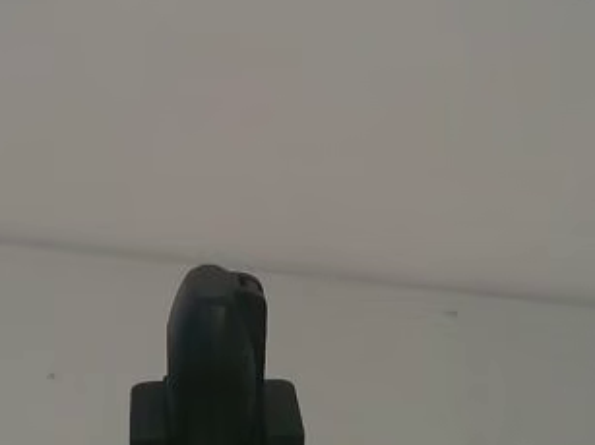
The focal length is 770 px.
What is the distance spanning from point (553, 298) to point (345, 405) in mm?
217

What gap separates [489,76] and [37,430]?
0.352m

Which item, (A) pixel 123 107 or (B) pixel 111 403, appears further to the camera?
(A) pixel 123 107

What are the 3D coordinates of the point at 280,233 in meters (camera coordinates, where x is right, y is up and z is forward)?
(-0.014, -0.008, 0.569)

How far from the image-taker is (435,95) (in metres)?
0.522

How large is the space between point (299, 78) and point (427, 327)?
18.4 cm

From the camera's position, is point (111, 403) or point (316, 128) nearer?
point (111, 403)

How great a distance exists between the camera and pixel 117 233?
0.573 meters

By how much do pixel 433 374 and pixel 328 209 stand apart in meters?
0.153

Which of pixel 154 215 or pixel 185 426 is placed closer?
pixel 185 426

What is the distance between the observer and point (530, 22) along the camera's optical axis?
498mm

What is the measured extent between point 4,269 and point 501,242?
13.81 inches

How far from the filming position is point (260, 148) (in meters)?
0.545

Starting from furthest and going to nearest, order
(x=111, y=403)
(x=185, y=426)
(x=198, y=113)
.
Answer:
(x=198, y=113), (x=111, y=403), (x=185, y=426)

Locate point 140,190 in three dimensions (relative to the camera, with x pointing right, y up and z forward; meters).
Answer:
(-0.117, 0.024, 0.562)

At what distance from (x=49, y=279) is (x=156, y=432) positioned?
381mm

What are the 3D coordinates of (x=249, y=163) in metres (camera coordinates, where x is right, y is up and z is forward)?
(-0.036, 0.042, 0.551)

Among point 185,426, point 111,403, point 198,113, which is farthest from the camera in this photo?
point 198,113

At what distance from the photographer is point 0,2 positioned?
0.507m

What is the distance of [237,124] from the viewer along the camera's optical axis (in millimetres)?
539

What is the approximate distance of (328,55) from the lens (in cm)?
51.2

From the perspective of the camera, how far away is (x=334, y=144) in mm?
542

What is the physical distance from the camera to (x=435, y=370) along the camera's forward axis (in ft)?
1.525
